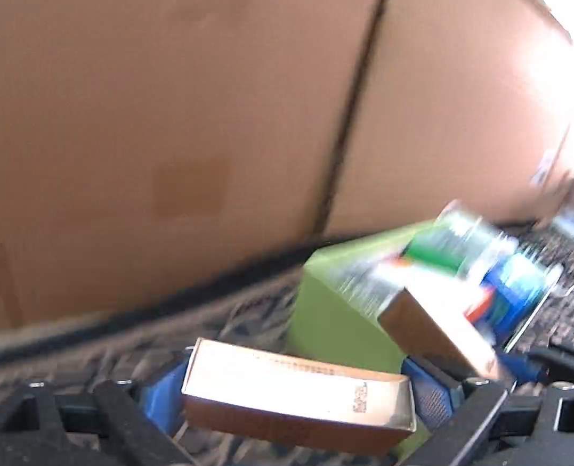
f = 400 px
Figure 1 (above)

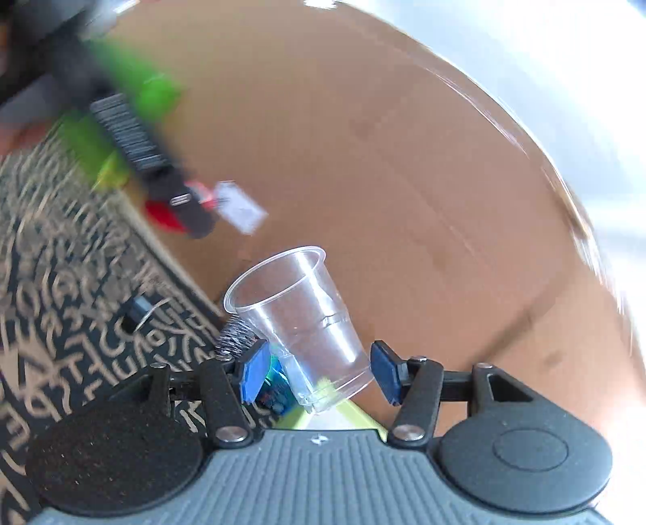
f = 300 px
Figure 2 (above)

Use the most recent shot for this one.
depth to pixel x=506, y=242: 0.341 m
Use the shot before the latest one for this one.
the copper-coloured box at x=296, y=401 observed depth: 0.112 m
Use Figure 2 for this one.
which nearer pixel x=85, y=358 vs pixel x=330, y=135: pixel x=85, y=358
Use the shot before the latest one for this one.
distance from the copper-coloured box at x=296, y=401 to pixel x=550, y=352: 0.173 m
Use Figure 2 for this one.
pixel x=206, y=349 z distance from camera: 0.363 m
